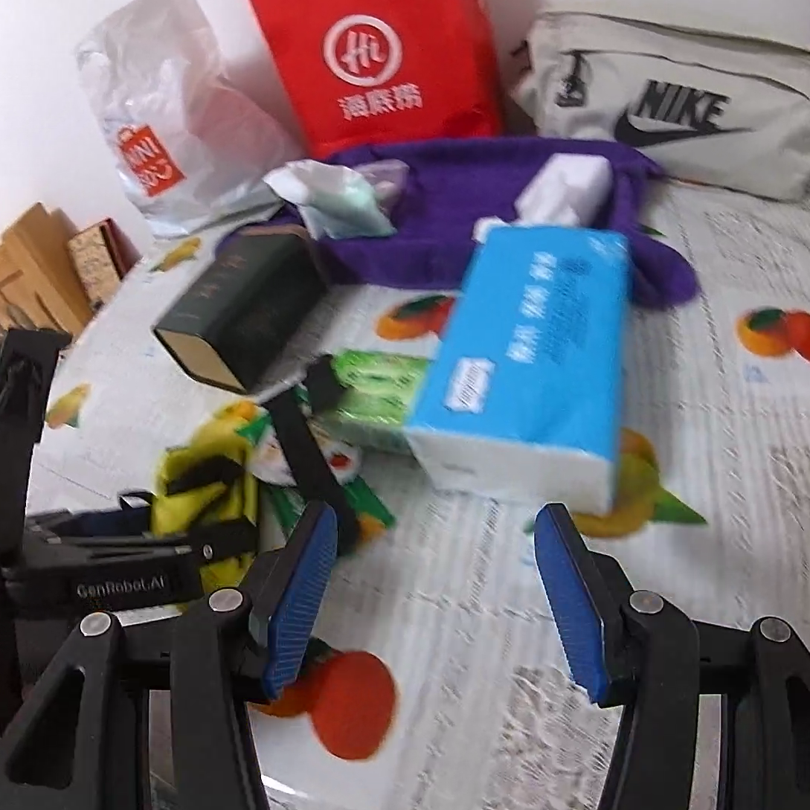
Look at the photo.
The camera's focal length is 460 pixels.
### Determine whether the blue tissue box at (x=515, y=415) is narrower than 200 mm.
Yep.

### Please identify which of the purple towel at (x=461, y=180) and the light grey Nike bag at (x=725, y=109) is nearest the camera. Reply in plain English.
It looks like the light grey Nike bag is nearer.

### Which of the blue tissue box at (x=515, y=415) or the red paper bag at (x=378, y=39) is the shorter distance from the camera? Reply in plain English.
Looks like the blue tissue box.

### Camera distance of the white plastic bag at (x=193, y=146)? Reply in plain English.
Looks like 411 mm.

